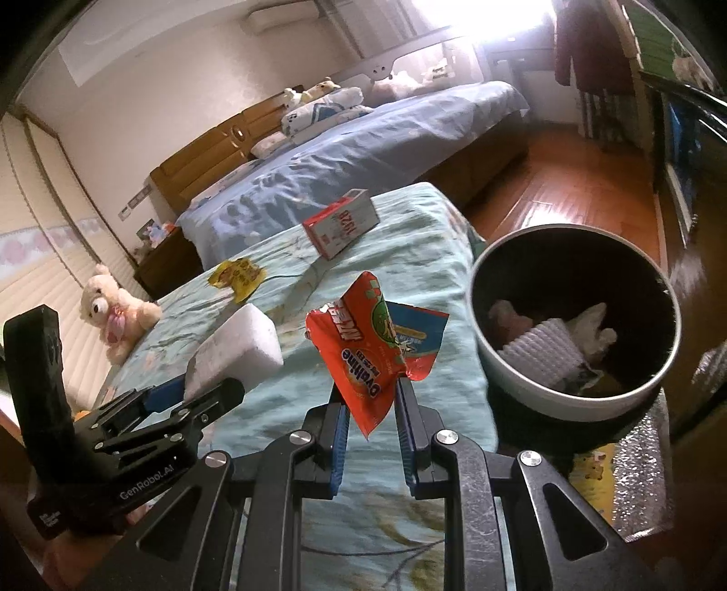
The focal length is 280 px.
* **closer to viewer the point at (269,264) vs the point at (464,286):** point at (464,286)
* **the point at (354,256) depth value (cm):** 30.2
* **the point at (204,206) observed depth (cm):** 145.3
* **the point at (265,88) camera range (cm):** 202.9
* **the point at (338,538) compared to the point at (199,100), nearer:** point at (338,538)
